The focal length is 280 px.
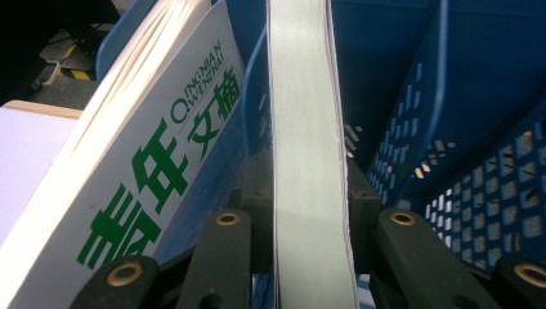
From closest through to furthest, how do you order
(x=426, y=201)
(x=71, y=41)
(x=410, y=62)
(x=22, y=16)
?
1. (x=410, y=62)
2. (x=426, y=201)
3. (x=22, y=16)
4. (x=71, y=41)

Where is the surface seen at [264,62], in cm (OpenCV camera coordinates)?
(-0.3, -4.4, 13.3)

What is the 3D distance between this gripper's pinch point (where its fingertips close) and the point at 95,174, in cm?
9.0

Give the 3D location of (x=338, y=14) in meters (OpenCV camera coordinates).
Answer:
(0.040, -0.085, 0.168)

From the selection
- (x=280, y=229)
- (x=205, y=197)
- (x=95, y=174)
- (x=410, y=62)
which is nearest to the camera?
(x=280, y=229)

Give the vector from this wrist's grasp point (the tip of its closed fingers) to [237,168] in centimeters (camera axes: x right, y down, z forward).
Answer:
(-4.1, 0.3, 14.8)

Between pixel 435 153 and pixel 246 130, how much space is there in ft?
0.70

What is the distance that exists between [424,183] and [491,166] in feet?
0.38

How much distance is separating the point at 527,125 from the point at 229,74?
0.671ft

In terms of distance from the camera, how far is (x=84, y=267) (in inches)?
5.13

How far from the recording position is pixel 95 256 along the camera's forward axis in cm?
13.5

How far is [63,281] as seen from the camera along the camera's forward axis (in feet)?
0.40

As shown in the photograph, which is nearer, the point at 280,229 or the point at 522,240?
the point at 280,229

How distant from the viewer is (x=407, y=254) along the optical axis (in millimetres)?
60

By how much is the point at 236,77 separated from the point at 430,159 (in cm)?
20.7

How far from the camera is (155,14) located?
0.540 ft

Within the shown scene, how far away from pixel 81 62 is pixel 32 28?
0.23m

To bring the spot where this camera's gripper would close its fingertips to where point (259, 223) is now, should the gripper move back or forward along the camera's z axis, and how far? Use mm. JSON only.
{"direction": "back", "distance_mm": 33}

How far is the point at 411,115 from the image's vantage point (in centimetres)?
15.3

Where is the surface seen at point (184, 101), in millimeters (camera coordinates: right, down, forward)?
(-53, -33, 169)

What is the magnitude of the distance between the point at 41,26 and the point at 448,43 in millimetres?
1831

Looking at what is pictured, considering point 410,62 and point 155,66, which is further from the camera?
point 410,62

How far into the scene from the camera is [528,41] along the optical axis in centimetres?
14.9

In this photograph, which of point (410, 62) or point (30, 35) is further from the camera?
point (30, 35)

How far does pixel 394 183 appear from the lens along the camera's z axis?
0.523ft

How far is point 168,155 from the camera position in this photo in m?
0.17

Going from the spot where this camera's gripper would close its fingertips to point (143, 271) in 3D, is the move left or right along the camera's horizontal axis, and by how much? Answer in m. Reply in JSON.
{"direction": "left", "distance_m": 0.036}
